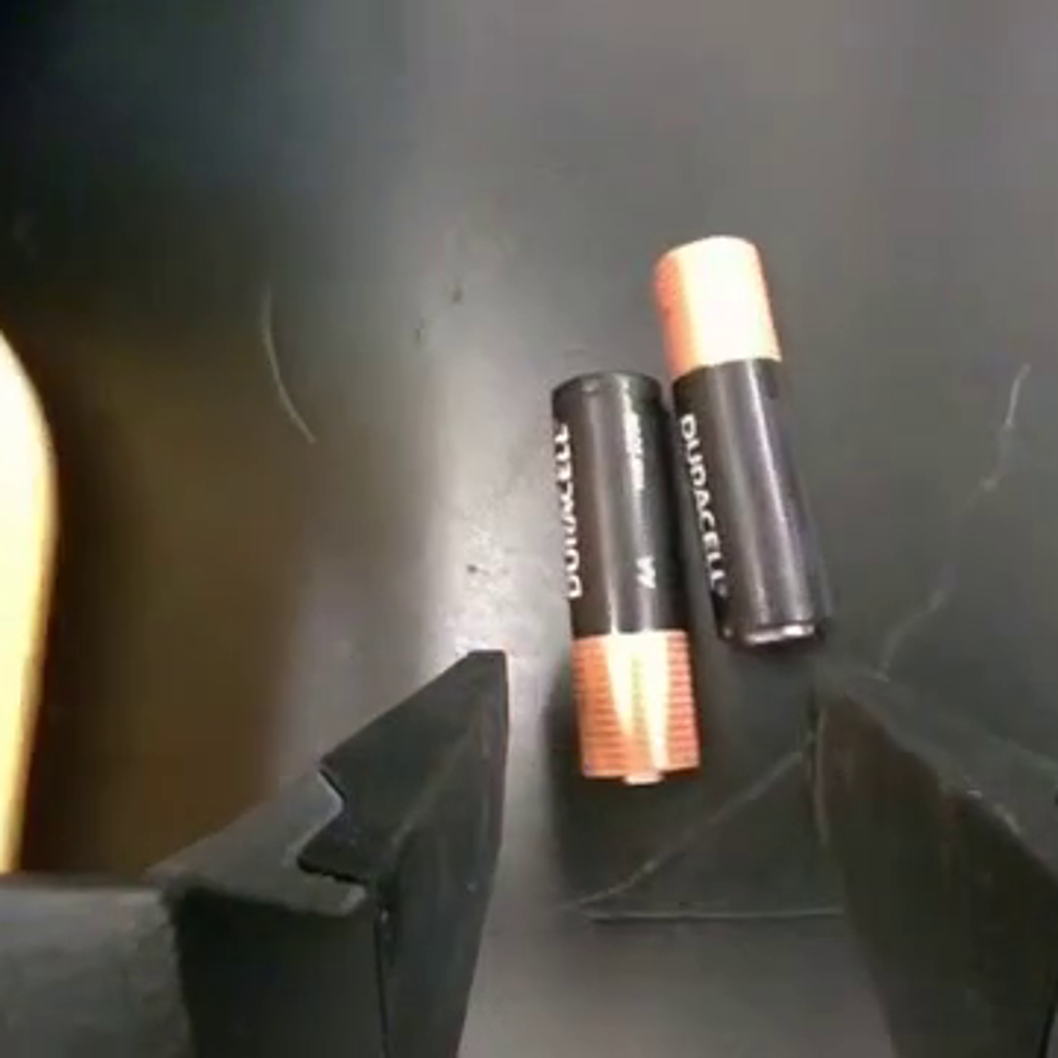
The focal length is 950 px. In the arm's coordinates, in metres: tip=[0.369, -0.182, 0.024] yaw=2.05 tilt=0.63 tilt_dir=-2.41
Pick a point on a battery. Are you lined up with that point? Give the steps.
Battery: at (636, 706)
Going straight down, the gripper lands at: (658, 704)
Error right in the image ≈ -0.003 m
Error up in the image ≈ -0.001 m
Image right, in the arm's axes = (cos(yaw), sin(yaw)) = (cos(2.05), sin(2.05)) = (-0.461, 0.887)
Image up, in the arm's axes = (-sin(yaw), cos(yaw)) = (-0.887, -0.461)
Move = error right × image right + error up × image up = -0.003 × (-0.461, 0.887) + (-0.001) × (-0.887, -0.461) = (0.002, -0.002) m
Goal = tip + move = (0.369, -0.182) + (0.002, -0.002) = (0.371, -0.184) m
Distance to move = √(0.002² + (-0.002)²) = 0.003 m
Lined up (within 0.02 m)? 0.003 < 0.02, so yes
